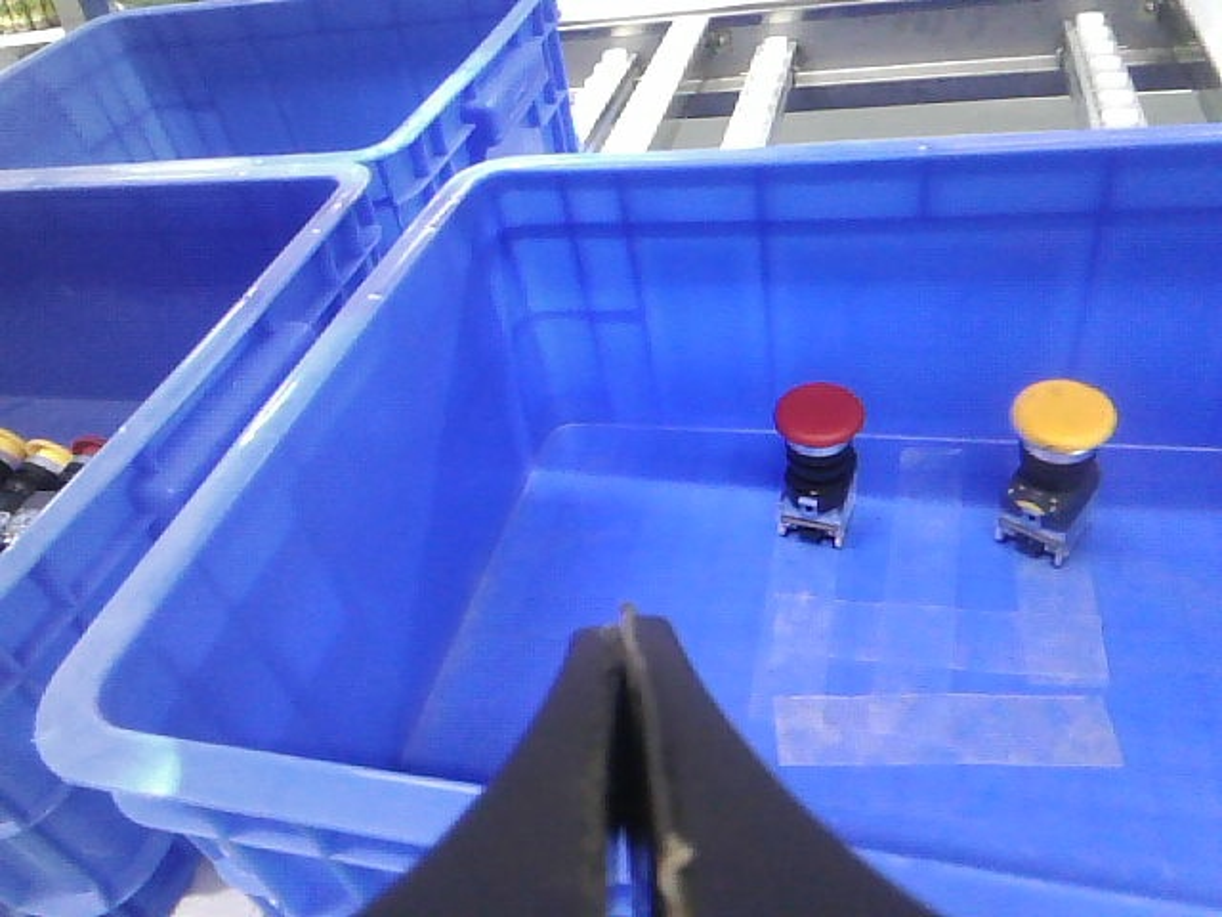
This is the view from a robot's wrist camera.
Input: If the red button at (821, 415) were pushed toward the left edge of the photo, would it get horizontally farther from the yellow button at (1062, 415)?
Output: yes
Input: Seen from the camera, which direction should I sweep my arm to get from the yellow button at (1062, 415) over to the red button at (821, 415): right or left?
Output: left
